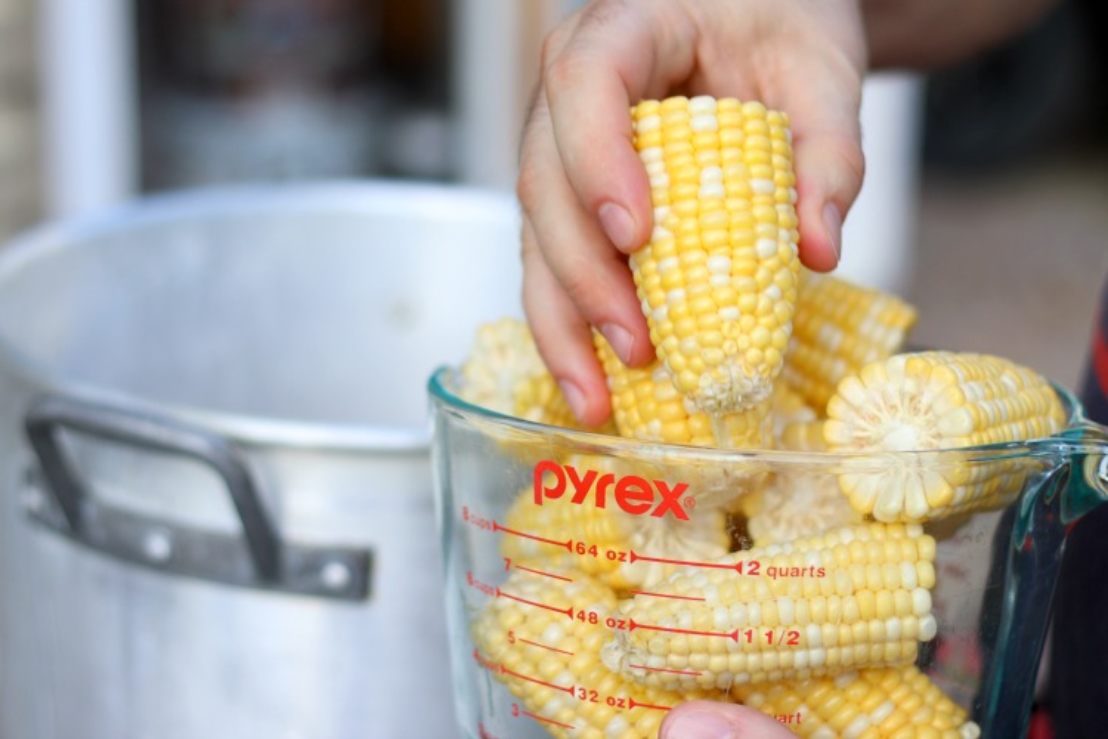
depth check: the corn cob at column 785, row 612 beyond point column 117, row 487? No
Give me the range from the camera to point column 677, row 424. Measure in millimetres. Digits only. 646
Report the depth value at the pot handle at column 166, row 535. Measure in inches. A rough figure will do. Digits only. 31
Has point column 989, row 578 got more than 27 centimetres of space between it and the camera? Yes
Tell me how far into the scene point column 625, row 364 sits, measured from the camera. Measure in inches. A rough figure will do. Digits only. 26
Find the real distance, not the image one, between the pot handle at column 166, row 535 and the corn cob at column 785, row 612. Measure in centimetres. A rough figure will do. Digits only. 29
